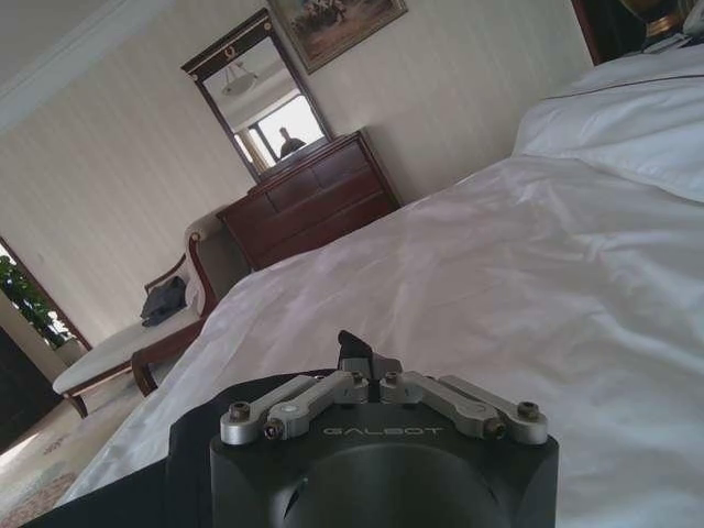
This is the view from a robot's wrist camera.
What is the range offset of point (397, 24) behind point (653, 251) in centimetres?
238

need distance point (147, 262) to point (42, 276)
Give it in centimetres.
105

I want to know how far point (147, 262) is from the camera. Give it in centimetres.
369

